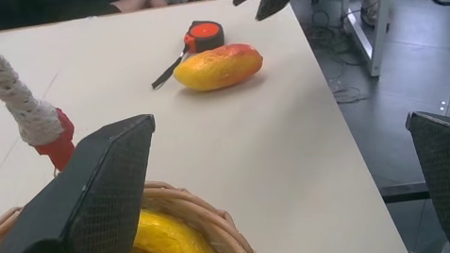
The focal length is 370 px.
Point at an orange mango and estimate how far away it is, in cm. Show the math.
Pixel: (225, 66)
Edge pixels: (178, 81), (260, 55)
Span in pixels = √((260 − 178)² + (81 − 55)²) = 86 px
Physical span ≈ 11.3 cm
Distance = focal length × physical span / span in pixels = 370 × 11.3 / 86 = 48.6 cm
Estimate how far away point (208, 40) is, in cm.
56.8
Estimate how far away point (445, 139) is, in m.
0.09
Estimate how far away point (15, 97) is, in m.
0.16
